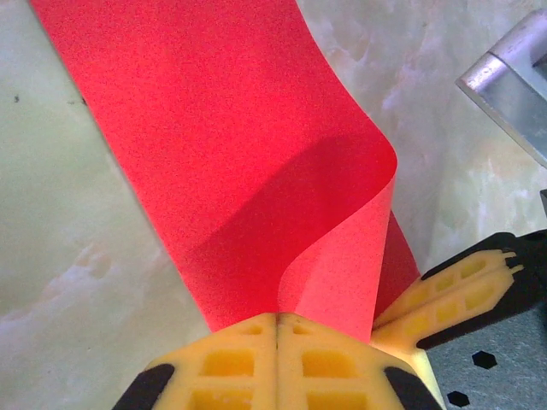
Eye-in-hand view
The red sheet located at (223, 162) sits 5 inches from the camera.
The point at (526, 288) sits 4 inches from the camera.
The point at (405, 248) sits 6 inches from the camera.
